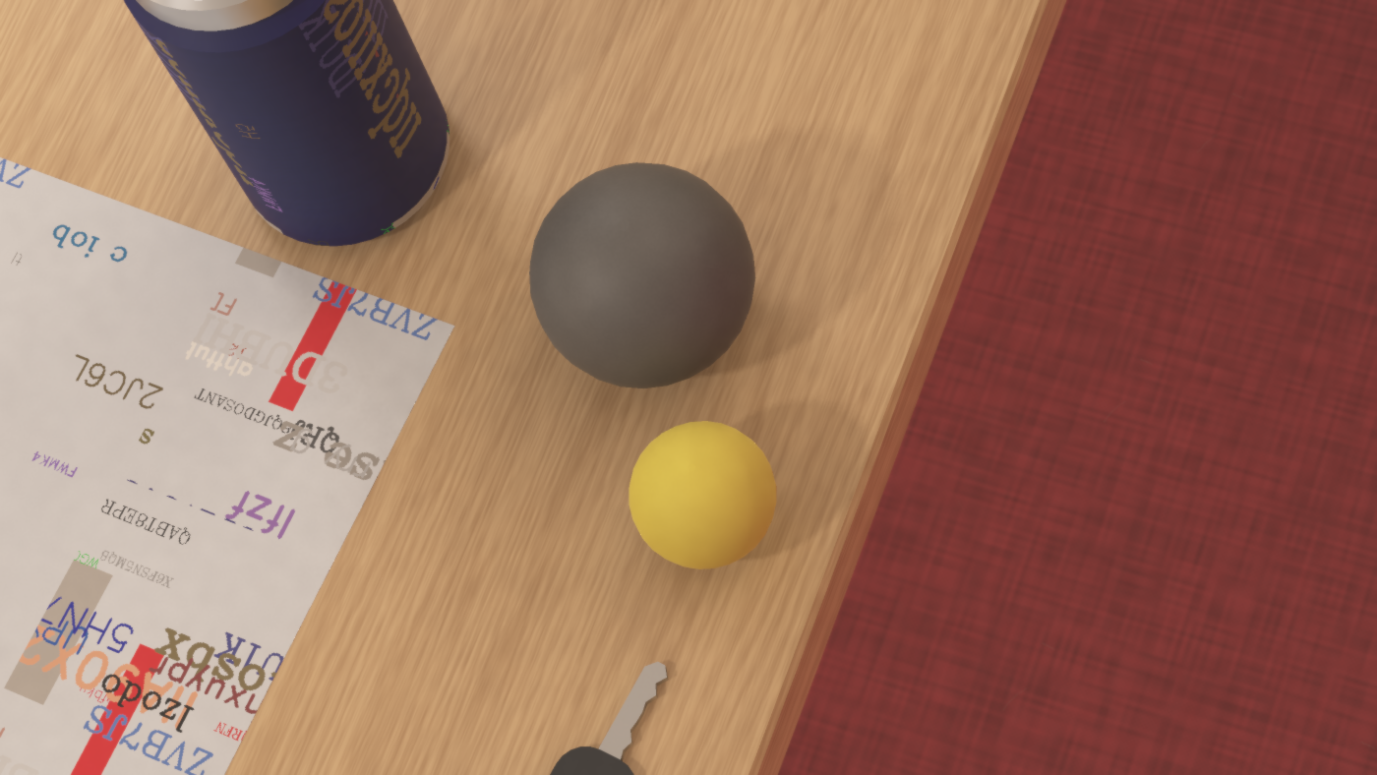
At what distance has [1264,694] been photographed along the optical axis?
1777 mm

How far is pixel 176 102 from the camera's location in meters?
0.96

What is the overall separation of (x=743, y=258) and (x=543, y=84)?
121mm

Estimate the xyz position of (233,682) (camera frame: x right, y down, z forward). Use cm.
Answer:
(-13.5, 8.7, 88.2)

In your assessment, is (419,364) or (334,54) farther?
(419,364)

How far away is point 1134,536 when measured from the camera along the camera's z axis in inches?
71.98

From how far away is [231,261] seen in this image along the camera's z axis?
938 millimetres

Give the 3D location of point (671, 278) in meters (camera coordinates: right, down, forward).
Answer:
(-0.005, -0.031, 0.845)

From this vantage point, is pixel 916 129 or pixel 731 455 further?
pixel 916 129

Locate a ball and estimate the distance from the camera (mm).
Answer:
(641, 275), 844 mm

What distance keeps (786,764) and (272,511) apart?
0.94 meters

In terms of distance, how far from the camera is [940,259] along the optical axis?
2.958 feet

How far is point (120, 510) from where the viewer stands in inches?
35.81

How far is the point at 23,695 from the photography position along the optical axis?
0.89 meters

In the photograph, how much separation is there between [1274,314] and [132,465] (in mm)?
1101

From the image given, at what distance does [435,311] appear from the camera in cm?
92.1

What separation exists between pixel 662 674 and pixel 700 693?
12mm

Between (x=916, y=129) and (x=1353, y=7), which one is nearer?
(x=916, y=129)
